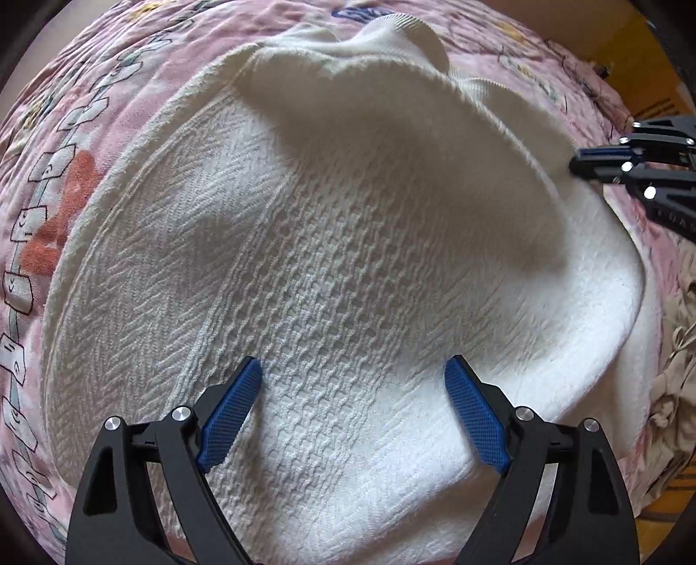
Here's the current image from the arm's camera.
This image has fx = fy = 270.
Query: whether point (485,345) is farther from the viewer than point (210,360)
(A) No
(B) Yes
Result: (B)
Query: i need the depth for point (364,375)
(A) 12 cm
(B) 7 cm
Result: (A)
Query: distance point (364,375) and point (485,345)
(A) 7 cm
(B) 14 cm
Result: (A)
